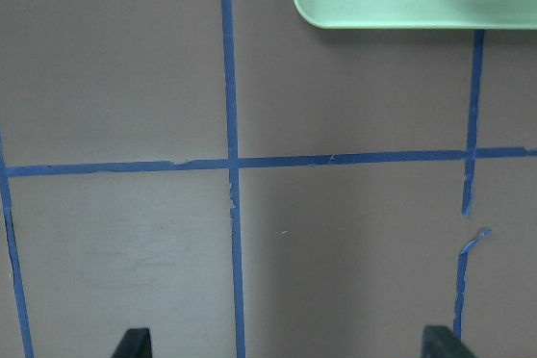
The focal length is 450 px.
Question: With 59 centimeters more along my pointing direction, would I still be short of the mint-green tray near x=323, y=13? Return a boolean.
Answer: false

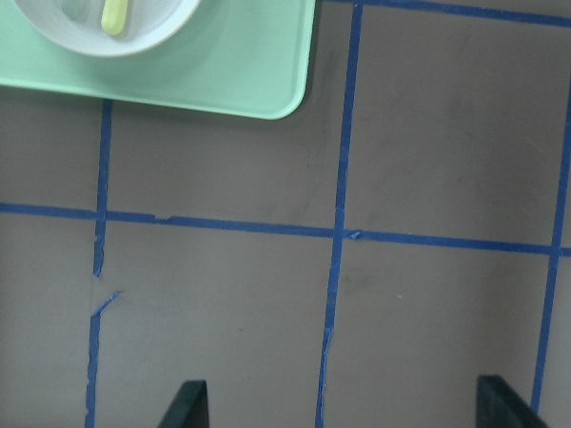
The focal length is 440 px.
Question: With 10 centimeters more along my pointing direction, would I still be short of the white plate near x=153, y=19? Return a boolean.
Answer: true

